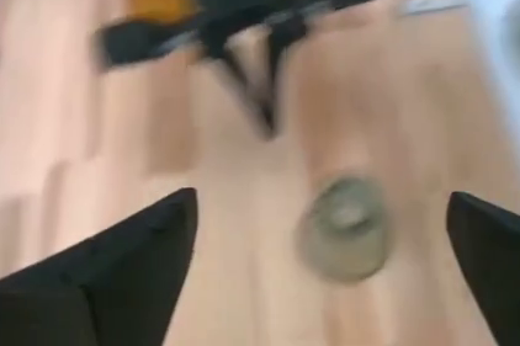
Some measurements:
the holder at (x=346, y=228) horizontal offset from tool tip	right by 0.031 m
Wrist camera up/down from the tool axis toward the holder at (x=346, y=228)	down
